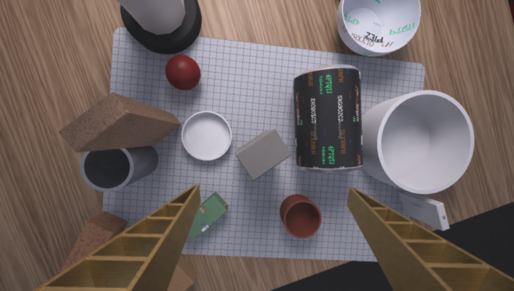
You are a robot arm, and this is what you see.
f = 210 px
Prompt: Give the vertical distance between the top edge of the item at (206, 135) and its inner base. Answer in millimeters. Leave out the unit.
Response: 10

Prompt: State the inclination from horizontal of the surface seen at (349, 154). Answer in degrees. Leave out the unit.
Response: 12

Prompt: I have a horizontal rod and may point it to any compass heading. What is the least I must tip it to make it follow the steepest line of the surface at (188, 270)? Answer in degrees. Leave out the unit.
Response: 90

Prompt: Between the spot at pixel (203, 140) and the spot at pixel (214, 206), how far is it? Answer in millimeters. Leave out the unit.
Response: 83

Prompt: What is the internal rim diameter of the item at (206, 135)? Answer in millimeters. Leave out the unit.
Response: 58

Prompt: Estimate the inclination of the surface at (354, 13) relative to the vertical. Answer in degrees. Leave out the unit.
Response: 89

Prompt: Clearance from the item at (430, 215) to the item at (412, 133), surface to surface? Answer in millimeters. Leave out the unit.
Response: 12

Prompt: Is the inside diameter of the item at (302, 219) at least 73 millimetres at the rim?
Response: Nope.

